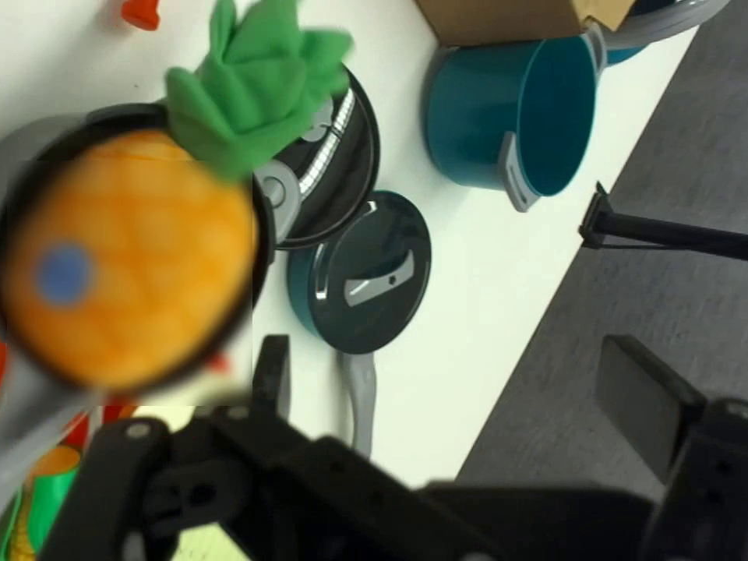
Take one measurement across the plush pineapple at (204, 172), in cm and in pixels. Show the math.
True size ~ 15.5 cm
Endpoints: (46, 362), (323, 31)
Apparent size = sqrt((323 - 46)**2 + (362 - 31)**2) = 432 px
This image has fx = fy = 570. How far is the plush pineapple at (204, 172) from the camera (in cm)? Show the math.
Depth = focal length * true size / apparent size = 570 * 15.5 / 432 = 20.5 cm
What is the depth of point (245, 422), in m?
0.112
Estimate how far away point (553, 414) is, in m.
0.800
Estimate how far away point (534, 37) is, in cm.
36.7
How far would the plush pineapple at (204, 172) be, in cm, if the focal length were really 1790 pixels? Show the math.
Depth = focal length * true size / apparent size = 1790 * 15.5 / 432 = 64.2 cm
